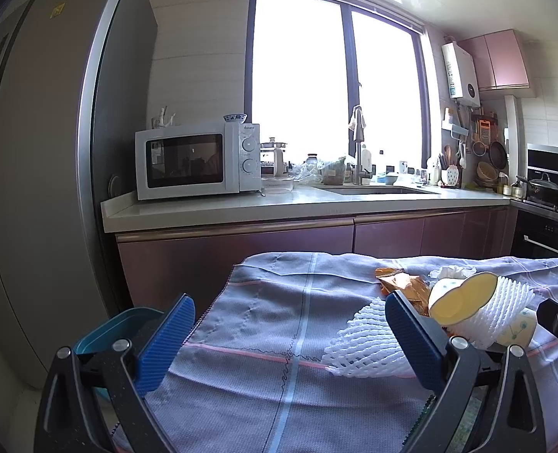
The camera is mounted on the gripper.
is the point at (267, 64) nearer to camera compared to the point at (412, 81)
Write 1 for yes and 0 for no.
1
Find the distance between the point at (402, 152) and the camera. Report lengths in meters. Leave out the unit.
1.56
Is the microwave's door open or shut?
Shut
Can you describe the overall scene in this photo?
This is a kitchen seen from across a table covered with a blue striped cloth, with some crumpled wrapping and other items on its right side. Behind it, a counter runs beneath a bright window and holds a white microwave and assorted kitchen items, while a tall grey appliance stands on the left. Two dark gripper fingers with blue pads reach in from the bottom of the frame.
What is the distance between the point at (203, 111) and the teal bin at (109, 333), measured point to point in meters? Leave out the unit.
1.06
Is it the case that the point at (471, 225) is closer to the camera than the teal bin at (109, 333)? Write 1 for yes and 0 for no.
0
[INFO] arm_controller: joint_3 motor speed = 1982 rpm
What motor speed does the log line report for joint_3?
The log reports a motor speed of 1982 rpm for joint_3.
